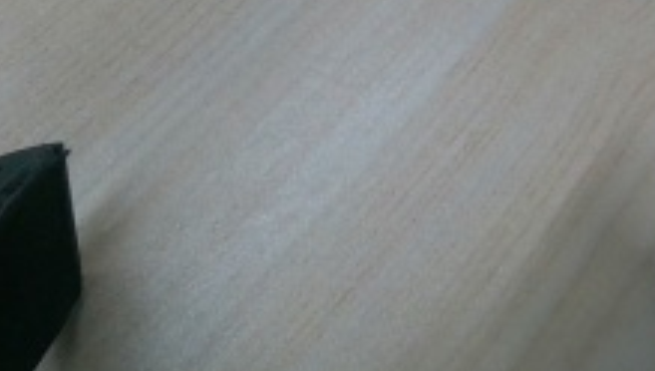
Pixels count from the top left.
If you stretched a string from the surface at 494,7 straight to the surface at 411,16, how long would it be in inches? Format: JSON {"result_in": 0.7}
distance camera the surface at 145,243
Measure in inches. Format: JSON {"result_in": 4.1}
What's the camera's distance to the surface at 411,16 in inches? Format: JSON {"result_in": 4.8}
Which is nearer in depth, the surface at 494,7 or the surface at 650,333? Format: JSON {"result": "surface at 650,333"}
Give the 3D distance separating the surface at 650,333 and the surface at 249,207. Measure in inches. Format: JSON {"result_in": 2.6}
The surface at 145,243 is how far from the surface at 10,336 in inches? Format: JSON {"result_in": 1.3}
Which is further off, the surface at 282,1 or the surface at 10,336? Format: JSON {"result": "surface at 282,1"}
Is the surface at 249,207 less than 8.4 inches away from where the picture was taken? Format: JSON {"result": true}
